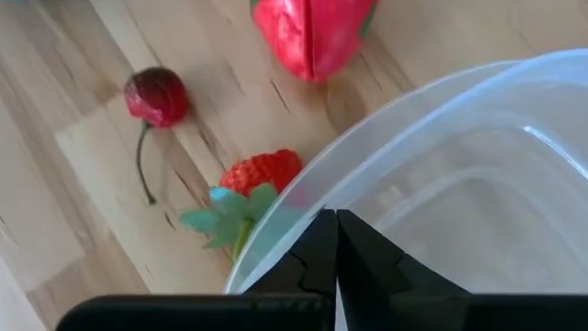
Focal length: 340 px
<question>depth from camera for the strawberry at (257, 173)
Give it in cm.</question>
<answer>It's 13.1 cm away.</answer>
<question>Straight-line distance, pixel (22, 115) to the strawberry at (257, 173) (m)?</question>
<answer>Best guess: 0.103 m.</answer>
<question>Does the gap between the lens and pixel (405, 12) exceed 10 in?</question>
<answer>no</answer>
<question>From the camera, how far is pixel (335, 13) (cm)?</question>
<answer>Depth: 11.2 cm.</answer>
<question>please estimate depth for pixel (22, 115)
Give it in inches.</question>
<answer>Roughly 5.7 in.</answer>
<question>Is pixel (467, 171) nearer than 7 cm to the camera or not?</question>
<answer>no</answer>
